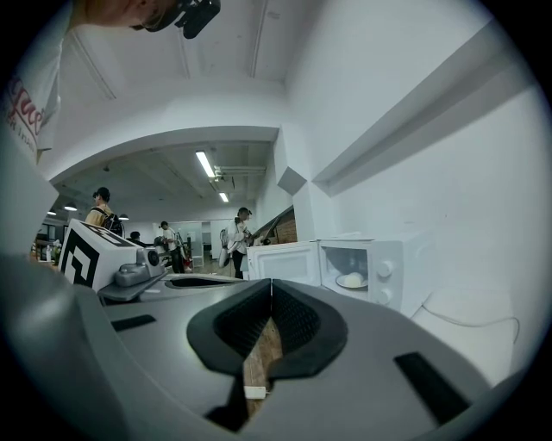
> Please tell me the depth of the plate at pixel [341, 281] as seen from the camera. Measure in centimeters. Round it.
Approx. 51 cm
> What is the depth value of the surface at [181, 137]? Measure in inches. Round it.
Approx. 42 in
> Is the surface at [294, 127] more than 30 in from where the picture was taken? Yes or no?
Yes
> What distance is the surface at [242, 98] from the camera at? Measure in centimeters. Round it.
Approx. 118 cm
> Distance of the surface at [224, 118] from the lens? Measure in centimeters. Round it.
Approx. 108 cm
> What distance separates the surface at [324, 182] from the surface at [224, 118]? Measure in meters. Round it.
Approx. 1.17 m
